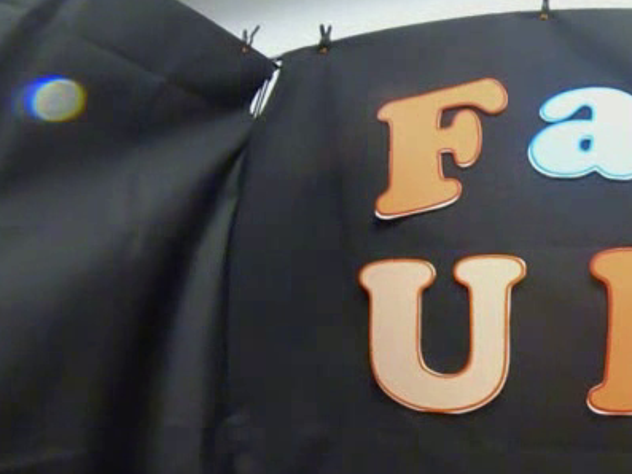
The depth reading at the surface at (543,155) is 889 mm.
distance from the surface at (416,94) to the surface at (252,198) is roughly 424 mm
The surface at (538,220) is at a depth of 846 mm.
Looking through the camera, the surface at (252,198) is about 1182 mm away.
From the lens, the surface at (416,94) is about 1081 mm away.
